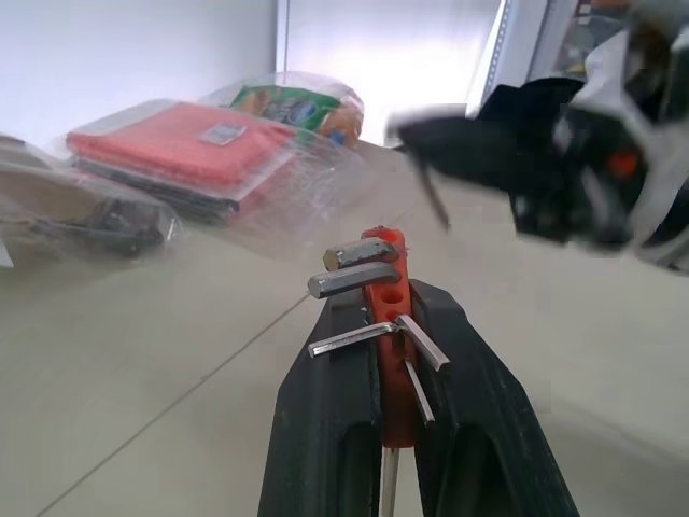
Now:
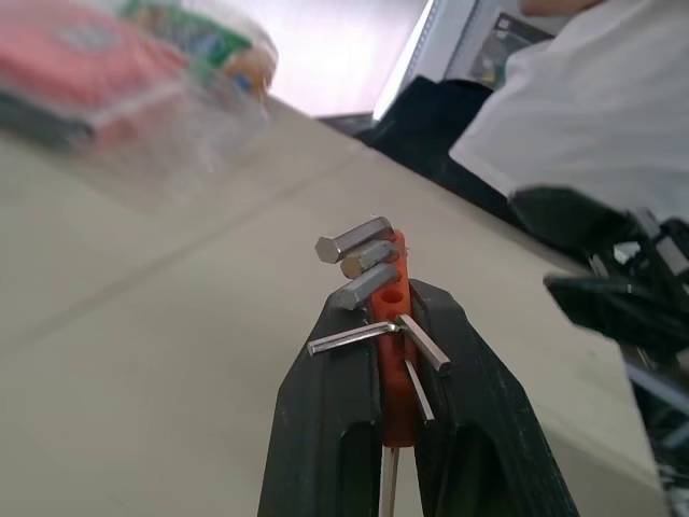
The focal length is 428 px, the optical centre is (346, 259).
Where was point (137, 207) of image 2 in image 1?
[275, 258]
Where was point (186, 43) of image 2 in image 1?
[288, 115]
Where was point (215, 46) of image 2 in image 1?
[311, 112]
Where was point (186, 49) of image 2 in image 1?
[289, 120]
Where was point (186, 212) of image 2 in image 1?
[312, 256]
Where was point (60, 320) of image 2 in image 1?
[242, 348]
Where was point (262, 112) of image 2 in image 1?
[357, 159]
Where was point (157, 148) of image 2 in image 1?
[282, 208]
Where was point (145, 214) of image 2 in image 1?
[282, 263]
